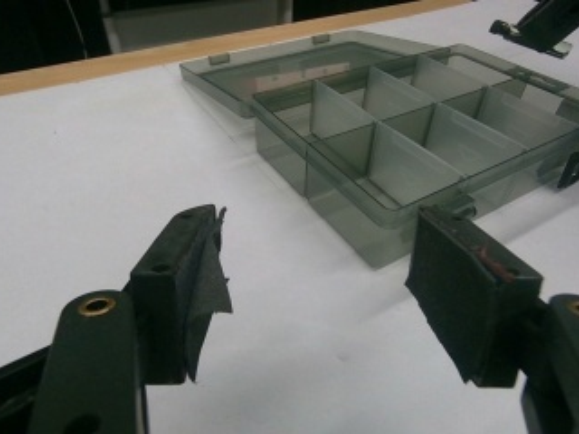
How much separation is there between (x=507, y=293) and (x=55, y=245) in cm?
21.1

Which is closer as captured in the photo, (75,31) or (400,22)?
(400,22)

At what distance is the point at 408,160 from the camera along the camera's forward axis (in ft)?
0.718

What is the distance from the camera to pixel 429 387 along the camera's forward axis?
15.7 cm

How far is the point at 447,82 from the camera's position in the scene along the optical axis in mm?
291

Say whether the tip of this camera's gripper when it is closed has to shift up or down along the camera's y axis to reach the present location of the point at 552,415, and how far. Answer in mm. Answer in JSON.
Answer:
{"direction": "down", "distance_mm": 23}

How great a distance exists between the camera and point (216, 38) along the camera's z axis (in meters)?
0.485

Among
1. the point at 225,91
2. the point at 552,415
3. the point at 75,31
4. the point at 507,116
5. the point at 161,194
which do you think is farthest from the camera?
the point at 75,31

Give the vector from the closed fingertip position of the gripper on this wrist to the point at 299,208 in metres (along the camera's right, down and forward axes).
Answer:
(0.000, -0.012, 0.118)

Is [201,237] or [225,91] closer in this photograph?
[201,237]

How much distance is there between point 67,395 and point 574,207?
0.280 meters

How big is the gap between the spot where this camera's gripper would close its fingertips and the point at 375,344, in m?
0.079

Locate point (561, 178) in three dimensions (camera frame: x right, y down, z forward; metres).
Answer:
(0.165, -0.024, 0.242)

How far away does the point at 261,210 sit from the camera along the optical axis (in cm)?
22.9

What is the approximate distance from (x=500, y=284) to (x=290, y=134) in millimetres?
161

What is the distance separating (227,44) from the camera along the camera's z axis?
46.9cm

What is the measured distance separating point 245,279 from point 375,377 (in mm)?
74

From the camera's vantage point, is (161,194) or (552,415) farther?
(161,194)

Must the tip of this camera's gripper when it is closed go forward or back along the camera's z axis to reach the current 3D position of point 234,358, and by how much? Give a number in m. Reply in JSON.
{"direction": "forward", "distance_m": 0.049}

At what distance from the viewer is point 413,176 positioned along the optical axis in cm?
21.9

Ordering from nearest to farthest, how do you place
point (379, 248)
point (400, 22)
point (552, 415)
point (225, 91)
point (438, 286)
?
1. point (552, 415)
2. point (438, 286)
3. point (379, 248)
4. point (225, 91)
5. point (400, 22)

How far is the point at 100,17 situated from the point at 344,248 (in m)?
1.648

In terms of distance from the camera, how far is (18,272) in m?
0.190

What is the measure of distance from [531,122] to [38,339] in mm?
295

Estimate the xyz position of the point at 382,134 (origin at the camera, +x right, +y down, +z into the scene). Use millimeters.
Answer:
(53, -47, 226)

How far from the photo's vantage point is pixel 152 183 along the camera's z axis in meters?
0.244

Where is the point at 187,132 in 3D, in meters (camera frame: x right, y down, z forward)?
(-0.076, -0.063, 0.290)
